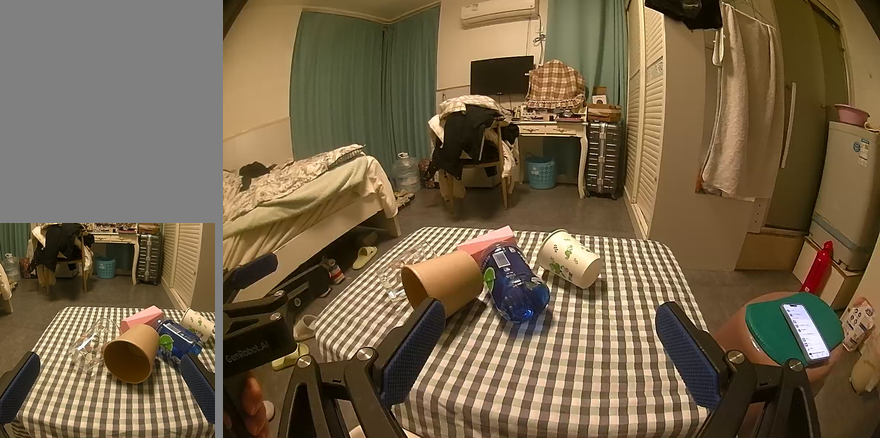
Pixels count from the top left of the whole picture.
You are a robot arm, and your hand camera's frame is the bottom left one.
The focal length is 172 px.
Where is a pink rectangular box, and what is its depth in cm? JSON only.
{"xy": [141, 319], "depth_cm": 38.2}
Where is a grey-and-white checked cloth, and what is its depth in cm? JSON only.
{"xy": [116, 415], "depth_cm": 21.7}
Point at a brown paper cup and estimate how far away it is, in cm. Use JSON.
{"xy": [133, 356], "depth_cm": 32.6}
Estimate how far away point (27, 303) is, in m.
1.722
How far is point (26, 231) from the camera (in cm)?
262.9
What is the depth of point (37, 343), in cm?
36.9
